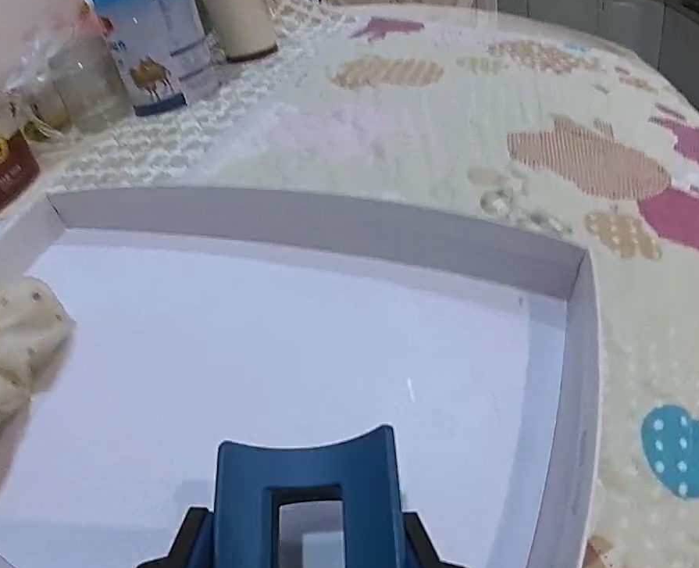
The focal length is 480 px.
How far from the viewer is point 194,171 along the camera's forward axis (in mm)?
338

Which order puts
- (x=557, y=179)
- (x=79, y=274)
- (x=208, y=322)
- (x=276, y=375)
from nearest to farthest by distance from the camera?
(x=276, y=375), (x=208, y=322), (x=79, y=274), (x=557, y=179)

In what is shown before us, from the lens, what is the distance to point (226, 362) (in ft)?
0.648

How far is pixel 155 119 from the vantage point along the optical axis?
44.4cm

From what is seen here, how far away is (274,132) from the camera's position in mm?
370

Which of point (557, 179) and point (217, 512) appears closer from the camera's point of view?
point (217, 512)

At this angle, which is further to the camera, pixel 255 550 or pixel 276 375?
pixel 276 375

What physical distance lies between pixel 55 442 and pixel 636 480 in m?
0.242

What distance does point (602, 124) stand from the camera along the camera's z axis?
1.182 ft

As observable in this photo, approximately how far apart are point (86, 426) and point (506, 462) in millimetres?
173

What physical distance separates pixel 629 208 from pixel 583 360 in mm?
164

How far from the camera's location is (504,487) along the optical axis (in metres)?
0.148

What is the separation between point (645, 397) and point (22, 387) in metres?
0.283

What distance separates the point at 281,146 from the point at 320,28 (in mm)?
406

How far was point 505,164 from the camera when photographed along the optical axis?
0.306m

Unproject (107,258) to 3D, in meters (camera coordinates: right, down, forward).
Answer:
(-0.147, -0.021, 0.268)

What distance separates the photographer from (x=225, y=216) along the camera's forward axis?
25.5 cm

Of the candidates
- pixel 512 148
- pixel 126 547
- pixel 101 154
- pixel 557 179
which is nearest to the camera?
pixel 126 547

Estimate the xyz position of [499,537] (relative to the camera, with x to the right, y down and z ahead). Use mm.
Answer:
(52, 80, 135)

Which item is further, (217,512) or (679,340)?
(679,340)

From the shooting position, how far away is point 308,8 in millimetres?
643

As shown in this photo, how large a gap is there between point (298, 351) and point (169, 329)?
6.7 centimetres

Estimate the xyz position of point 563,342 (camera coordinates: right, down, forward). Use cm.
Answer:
(9.3, 2.1, 19.2)
